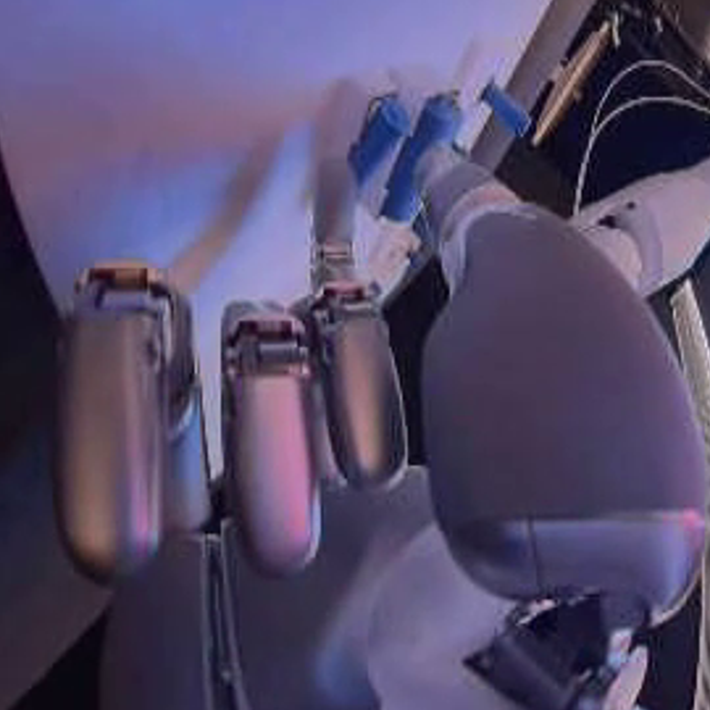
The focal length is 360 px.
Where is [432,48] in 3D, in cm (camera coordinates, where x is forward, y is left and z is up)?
(14.6, -3.7, 12.3)

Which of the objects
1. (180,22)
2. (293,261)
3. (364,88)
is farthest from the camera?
(293,261)

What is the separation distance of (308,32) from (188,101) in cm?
4.2

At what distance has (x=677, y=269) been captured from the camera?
0.983 ft

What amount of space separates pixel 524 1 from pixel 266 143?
230 mm

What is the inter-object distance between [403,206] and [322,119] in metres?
0.07

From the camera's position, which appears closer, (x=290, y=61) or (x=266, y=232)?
(x=290, y=61)

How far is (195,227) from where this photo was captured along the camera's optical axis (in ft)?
0.37

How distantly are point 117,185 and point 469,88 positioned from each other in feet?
0.76

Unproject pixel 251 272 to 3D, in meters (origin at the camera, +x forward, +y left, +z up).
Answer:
(0.160, 0.049, 0.030)

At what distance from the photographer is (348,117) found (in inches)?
5.34

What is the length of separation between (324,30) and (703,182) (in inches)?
20.07

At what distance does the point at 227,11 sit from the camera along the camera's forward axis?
0.220ft

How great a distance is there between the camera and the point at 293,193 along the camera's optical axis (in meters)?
0.14

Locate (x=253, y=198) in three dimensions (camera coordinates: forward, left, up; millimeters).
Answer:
(127, 40, 46)

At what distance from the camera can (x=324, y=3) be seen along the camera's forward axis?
3.37 inches

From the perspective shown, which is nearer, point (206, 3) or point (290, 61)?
point (206, 3)

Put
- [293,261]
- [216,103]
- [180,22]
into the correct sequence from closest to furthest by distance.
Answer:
[180,22]
[216,103]
[293,261]

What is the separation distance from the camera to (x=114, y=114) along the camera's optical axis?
64 millimetres

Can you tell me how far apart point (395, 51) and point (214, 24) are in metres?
0.09

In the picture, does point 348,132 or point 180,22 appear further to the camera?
point 348,132

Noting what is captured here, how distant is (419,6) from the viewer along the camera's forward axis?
0.381 feet

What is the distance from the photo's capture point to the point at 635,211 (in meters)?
0.31
